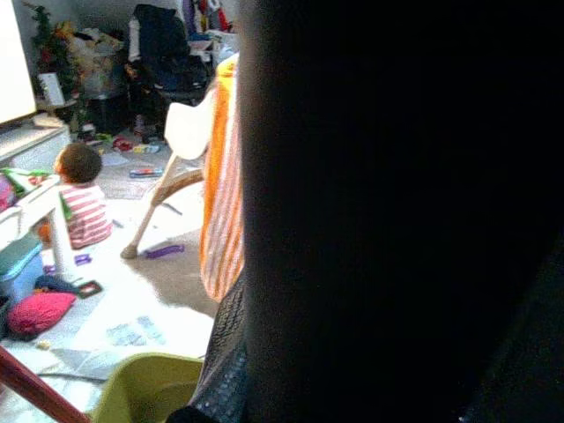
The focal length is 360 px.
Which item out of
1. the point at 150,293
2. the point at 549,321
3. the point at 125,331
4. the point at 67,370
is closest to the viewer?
the point at 549,321

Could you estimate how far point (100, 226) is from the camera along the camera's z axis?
1479mm

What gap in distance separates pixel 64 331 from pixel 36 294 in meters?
0.16

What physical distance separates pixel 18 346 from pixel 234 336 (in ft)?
4.14

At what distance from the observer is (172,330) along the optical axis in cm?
112.6

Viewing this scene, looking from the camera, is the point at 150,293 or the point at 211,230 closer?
the point at 211,230

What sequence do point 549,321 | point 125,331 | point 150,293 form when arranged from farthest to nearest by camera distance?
point 150,293, point 125,331, point 549,321

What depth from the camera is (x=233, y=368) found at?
0.07 metres

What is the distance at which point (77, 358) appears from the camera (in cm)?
100.4

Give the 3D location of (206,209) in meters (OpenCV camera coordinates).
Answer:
(-0.236, 0.011, 1.105)

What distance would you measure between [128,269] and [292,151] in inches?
57.92

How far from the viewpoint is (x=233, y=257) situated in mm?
1087

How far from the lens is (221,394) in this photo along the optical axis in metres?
0.06

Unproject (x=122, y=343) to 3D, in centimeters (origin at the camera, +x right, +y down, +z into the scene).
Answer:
(-48.1, 41.2, 106.2)

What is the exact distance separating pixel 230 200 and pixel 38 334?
2.307 feet

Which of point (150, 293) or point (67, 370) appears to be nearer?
point (67, 370)

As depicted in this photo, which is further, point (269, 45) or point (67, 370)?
point (67, 370)

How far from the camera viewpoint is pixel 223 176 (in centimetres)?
103.8

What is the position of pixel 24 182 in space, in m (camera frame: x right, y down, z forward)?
(-0.754, -0.066, 1.035)

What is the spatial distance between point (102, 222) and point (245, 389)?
1597 millimetres

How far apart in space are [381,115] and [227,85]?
3.182 ft

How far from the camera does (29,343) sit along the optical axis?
3.396 ft

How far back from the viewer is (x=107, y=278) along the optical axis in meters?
1.32
